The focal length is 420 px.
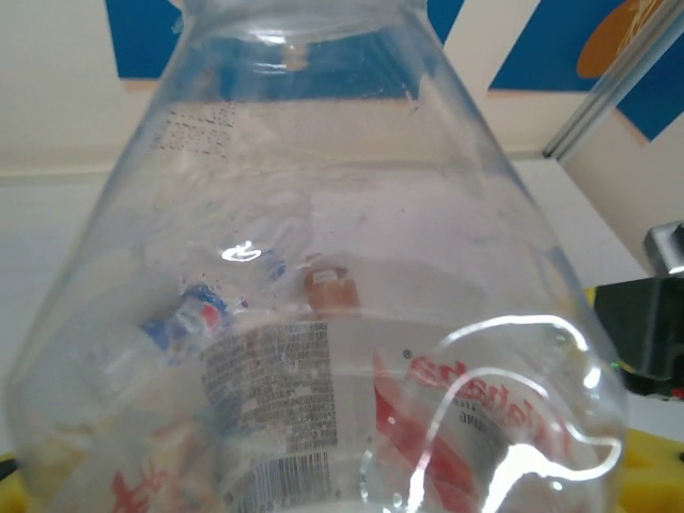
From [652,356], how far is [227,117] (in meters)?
0.301

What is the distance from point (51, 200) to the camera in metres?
0.504

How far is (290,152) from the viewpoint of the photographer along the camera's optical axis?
0.275 metres

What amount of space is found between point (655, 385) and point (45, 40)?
0.620 m

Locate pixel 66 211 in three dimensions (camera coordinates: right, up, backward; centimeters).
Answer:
(-33.1, 5.4, -50.0)

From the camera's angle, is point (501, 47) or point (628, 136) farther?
point (628, 136)

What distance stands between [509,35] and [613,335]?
514mm

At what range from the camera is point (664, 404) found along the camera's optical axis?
56.4 centimetres

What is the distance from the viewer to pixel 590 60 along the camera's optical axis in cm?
71.1

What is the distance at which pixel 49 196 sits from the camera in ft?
1.660

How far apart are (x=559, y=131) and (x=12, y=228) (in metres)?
0.934

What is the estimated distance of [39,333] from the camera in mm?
407

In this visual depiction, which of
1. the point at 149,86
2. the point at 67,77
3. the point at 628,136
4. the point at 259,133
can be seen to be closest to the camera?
the point at 259,133

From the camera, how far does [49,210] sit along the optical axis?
49.5 cm

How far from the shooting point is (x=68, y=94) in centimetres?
46.5

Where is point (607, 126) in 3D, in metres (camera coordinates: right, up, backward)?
(0.510, 0.249, -0.801)

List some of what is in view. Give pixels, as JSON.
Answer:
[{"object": "red-and-white label", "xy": [470, 418]}]

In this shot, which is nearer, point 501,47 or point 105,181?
point 105,181
